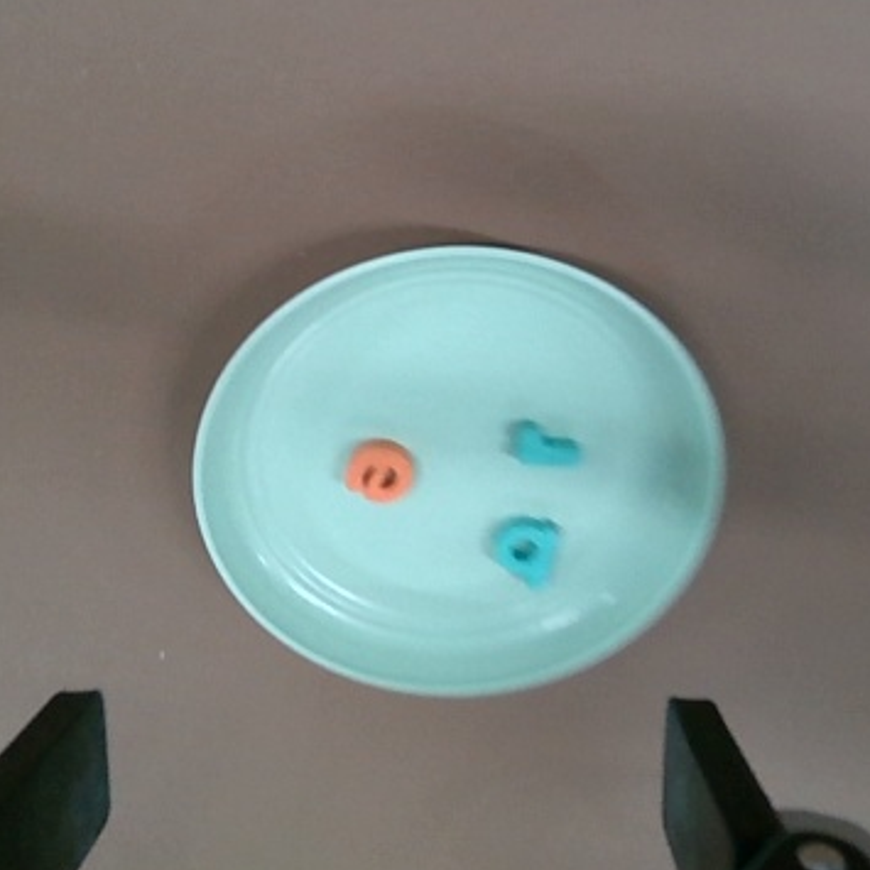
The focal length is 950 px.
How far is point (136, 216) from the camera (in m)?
0.337
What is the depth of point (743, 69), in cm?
31.8
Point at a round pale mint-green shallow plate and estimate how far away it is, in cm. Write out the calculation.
Pixel: (432, 346)
Edge pixels: (194, 471), (724, 471)
Size in the image = 724 - 194 = 530 px
Physical size ≈ 19.9 cm
Depth = focal length × physical size / size in the image = 950 × 19.9 / 530 = 35.7 cm
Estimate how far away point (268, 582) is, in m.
0.387
